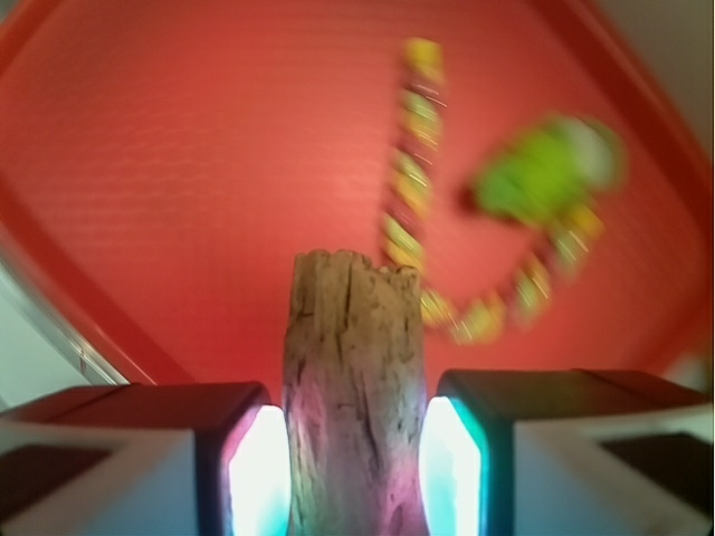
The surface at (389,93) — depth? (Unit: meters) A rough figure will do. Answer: 0.18 meters
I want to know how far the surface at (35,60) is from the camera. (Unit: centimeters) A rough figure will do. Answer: 18 centimeters
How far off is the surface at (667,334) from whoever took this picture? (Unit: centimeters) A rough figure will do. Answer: 20 centimeters
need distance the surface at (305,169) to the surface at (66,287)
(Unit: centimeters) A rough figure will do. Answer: 14 centimeters
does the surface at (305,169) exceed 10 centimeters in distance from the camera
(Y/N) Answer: Y
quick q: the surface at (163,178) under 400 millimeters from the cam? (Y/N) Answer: Y
